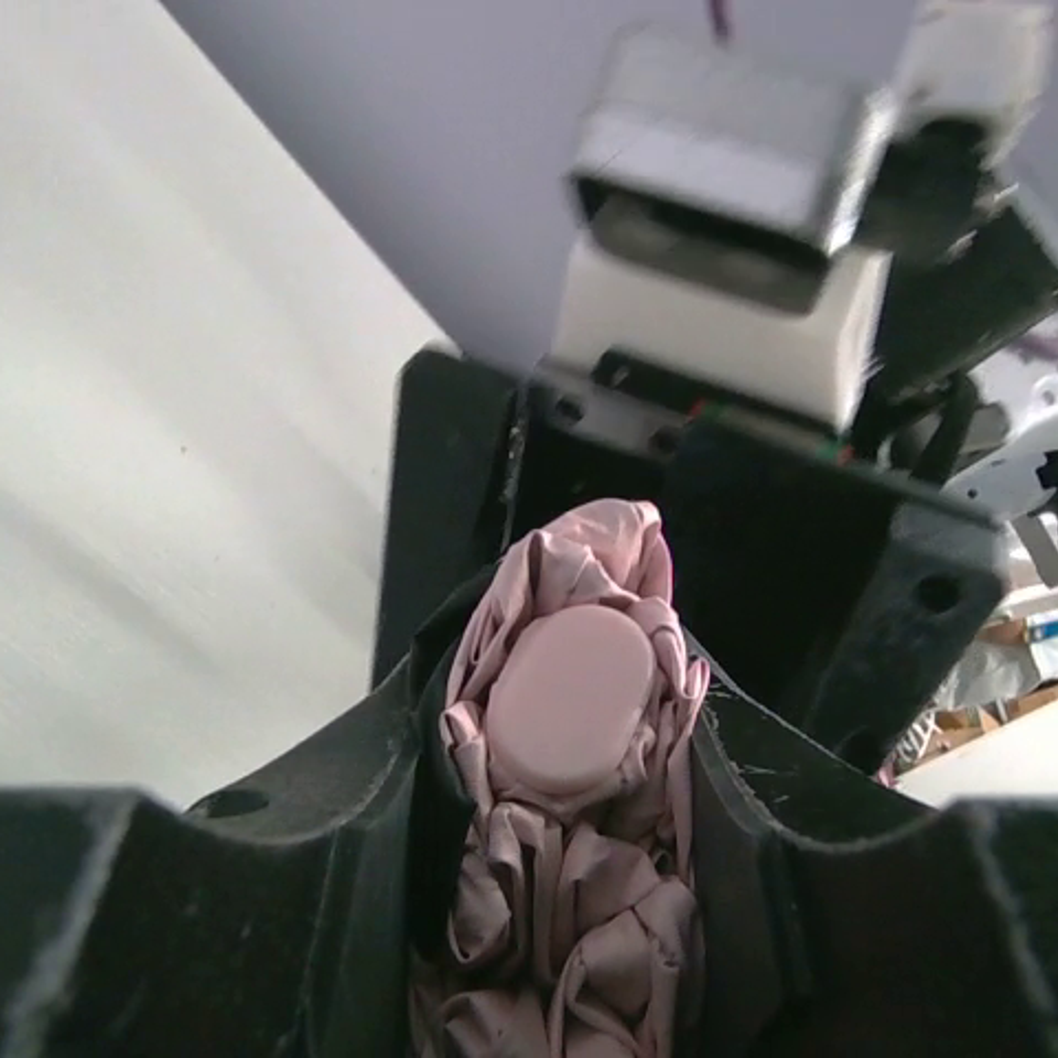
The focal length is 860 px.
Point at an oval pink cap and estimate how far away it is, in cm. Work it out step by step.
Pixel: (569, 702)
Endpoints: (526, 788), (617, 611)
Apparent size = sqrt((617 - 526)**2 + (788 - 611)**2) = 199 px
Real size ~ 2.5 cm
Distance = focal length * real size / apparent size = 860 * 2.5 / 199 = 10.8 cm
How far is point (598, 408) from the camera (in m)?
0.16
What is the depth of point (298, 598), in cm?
44.3
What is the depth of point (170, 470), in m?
0.42
